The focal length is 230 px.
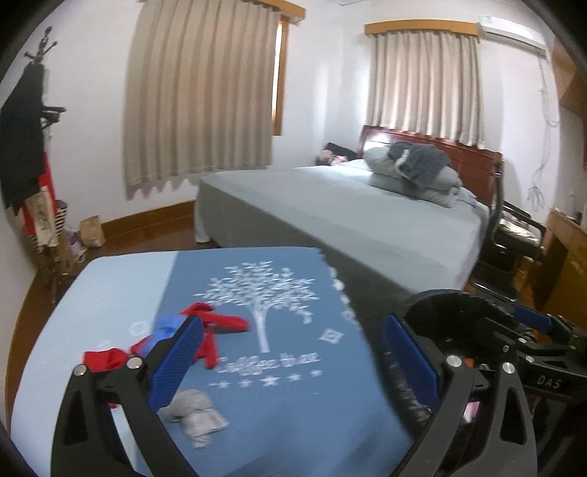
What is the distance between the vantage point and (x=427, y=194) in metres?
1.304

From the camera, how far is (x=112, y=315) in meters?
0.283

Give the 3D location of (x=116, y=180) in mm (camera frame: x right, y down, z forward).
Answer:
(-1560, -615, 1464)

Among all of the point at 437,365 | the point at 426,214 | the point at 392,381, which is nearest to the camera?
the point at 437,365

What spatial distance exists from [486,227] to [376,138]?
1697 mm

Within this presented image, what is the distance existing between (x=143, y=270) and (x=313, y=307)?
35.8 centimetres

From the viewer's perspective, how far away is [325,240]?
29.52 inches

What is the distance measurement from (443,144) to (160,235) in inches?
116.34

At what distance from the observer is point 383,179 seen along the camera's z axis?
156.4 centimetres

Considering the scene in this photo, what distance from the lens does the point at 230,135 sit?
194.8 cm

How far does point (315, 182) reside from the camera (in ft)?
4.741

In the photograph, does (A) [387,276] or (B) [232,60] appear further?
(B) [232,60]

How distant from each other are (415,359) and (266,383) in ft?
0.702

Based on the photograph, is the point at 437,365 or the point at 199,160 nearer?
the point at 437,365

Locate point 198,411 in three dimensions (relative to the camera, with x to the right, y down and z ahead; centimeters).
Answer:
(-9.4, 15.8, 16.5)

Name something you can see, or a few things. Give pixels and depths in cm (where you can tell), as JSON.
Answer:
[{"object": "black trash bin", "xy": [451, 305], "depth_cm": 35.9}, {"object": "coat rack", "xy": [41, 51]}, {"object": "crumpled blue wad", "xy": [167, 326], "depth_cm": 22.3}, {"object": "grey crumpled wad", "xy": [194, 415], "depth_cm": 15.9}, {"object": "bed", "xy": [349, 209], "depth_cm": 97.9}, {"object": "table", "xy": [278, 403], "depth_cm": 21.0}]

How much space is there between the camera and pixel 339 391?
0.225 m

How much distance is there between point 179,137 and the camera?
1630 mm
